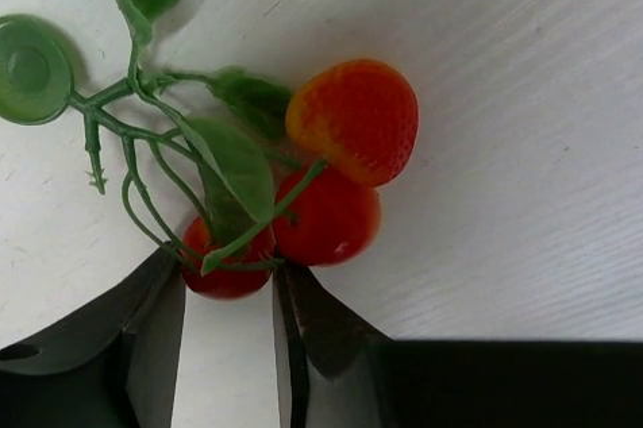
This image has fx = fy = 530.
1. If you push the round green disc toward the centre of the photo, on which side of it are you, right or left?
left
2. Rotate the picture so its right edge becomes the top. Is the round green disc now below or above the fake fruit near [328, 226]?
below
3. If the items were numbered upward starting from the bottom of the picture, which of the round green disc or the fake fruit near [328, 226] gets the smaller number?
the fake fruit
